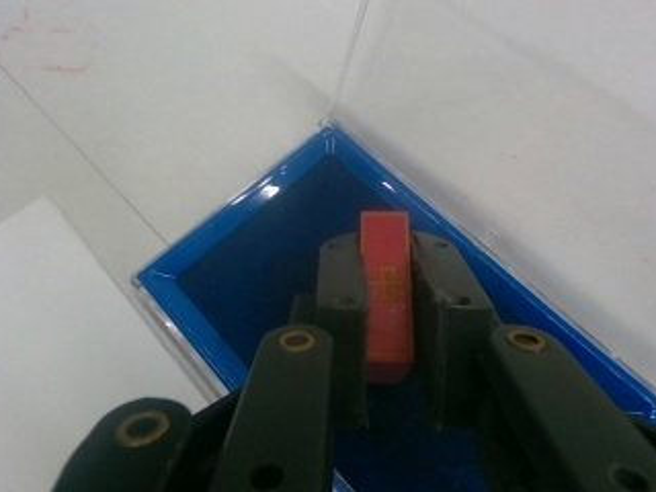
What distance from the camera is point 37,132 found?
18.3 cm

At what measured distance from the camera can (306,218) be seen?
0.14 meters

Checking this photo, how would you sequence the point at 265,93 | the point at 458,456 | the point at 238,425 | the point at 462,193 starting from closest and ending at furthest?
the point at 238,425 < the point at 458,456 < the point at 462,193 < the point at 265,93

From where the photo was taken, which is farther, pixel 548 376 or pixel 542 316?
pixel 542 316

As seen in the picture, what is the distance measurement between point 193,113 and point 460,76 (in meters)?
0.11

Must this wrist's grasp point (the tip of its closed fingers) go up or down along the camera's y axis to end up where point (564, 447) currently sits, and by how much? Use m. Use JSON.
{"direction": "down", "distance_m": 0.016}

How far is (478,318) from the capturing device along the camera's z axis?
2.90 inches

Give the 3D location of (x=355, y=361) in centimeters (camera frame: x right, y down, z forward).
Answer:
(0.5, 2.0, 7.8)

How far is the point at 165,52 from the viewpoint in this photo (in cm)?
19.7

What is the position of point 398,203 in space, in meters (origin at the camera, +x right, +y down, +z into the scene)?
(0.023, -0.014, 0.144)

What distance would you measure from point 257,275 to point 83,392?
6.6 cm

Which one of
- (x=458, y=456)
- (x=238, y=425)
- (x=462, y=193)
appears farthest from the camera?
(x=462, y=193)

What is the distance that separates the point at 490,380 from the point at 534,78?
159 millimetres

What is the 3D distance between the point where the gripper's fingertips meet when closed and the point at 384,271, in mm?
16

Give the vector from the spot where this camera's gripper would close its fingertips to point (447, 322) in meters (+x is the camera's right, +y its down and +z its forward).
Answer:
(0.007, 0.006, -0.038)

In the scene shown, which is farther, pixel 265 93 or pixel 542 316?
pixel 265 93

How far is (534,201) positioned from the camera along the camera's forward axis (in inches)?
6.31

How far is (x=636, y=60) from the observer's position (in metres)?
0.18

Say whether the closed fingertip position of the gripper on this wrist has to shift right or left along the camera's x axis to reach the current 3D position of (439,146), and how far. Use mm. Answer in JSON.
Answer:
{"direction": "right", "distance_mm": 31}

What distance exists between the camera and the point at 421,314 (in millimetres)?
85

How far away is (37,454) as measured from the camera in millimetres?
135

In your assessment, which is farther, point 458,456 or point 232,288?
point 232,288

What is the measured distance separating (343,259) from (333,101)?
0.11 meters

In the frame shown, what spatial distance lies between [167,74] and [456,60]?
0.405 ft

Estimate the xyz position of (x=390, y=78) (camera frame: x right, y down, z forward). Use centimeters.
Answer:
(2.6, -7.0, 18.6)

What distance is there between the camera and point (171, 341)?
0.14m

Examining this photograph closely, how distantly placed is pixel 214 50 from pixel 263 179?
84mm
